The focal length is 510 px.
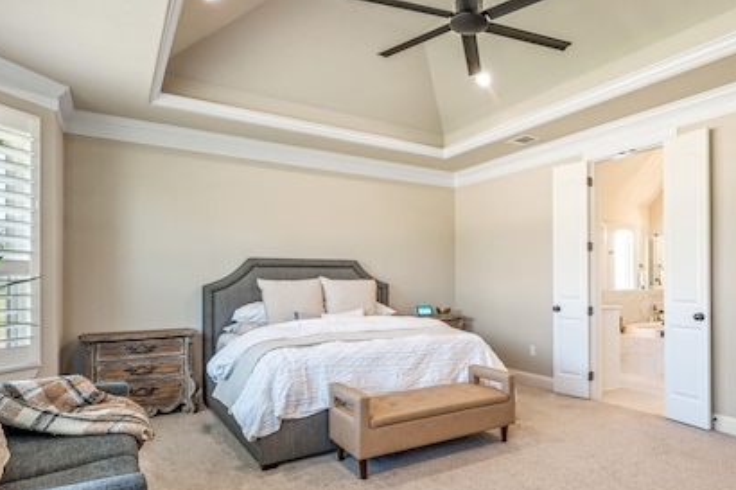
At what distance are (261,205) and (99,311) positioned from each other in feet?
5.69

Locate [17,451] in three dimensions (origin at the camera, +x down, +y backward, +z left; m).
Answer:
(0.83, -2.23, 1.37)

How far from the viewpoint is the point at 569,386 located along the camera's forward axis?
15.7ft

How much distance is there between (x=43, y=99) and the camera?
13.8 feet

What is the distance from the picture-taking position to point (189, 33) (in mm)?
4426

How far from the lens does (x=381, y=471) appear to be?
3110mm

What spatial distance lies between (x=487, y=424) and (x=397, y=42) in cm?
357

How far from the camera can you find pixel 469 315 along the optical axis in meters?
6.37

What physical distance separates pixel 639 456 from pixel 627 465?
21 centimetres

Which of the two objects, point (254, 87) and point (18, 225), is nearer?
point (18, 225)

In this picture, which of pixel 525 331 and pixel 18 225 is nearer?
pixel 18 225

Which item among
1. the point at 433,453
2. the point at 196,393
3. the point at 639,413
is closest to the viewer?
the point at 433,453

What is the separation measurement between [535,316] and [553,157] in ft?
5.68

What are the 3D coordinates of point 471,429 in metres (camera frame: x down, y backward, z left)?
(1.25, -3.29, -0.70)

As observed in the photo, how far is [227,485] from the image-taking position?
304 cm

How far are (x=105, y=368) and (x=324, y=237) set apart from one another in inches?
95.0

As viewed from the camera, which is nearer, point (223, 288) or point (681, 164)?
point (681, 164)

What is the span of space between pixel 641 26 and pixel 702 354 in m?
2.54

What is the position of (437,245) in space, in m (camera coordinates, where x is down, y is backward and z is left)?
(0.01, -6.54, -0.93)

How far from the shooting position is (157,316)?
5.07 m

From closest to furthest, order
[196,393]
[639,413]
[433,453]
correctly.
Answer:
[433,453], [639,413], [196,393]

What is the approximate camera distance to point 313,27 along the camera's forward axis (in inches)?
188

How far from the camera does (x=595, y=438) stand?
3474 mm
